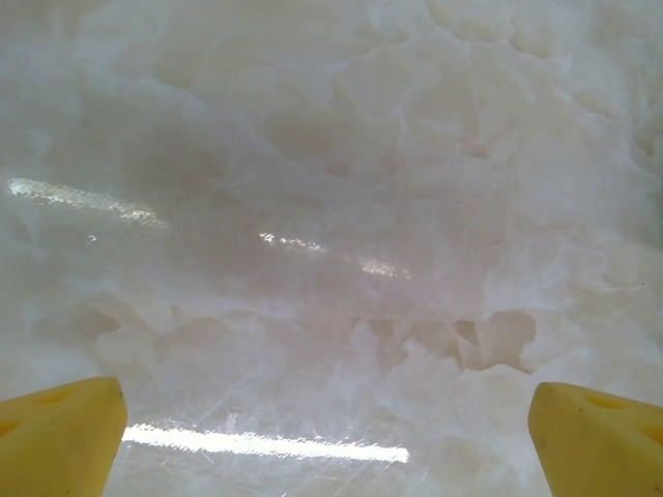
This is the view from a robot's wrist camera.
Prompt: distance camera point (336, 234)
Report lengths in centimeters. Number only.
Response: 14.5

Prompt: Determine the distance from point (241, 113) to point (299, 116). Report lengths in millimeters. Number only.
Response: 19

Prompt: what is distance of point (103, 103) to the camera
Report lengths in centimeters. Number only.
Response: 12.1

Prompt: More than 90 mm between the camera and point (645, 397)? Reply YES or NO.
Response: YES

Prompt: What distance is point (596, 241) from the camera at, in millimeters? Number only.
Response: 176

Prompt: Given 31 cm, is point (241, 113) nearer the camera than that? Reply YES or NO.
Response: YES

